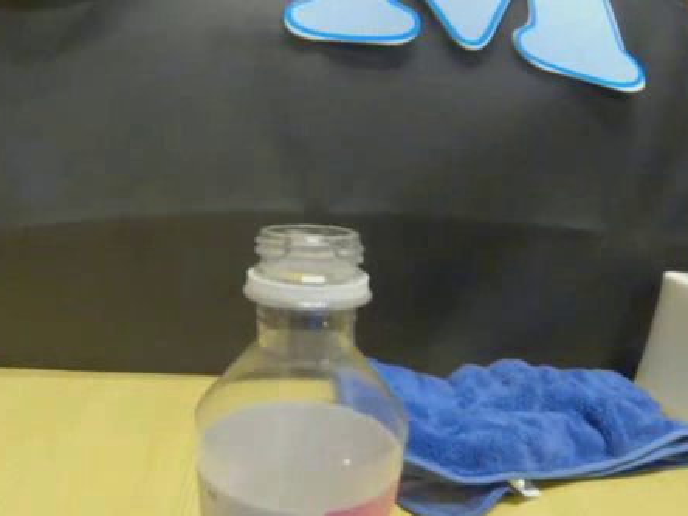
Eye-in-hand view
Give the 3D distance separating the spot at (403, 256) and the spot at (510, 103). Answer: roughly 21.1cm
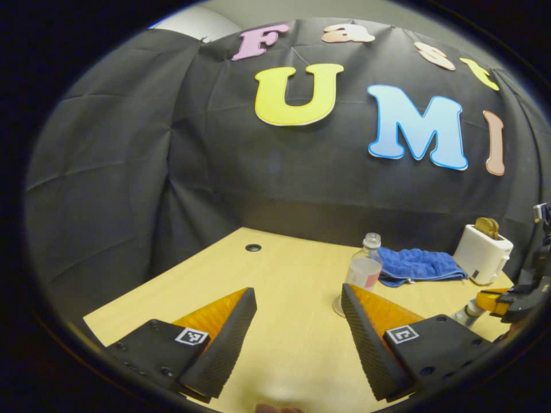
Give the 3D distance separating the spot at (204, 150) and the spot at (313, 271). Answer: roughly 68.2cm
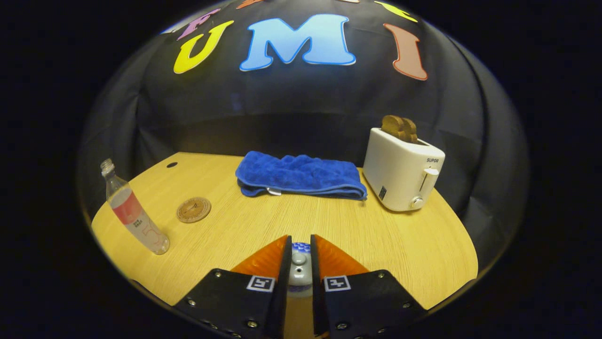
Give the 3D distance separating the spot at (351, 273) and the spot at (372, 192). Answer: roughly 32.5cm
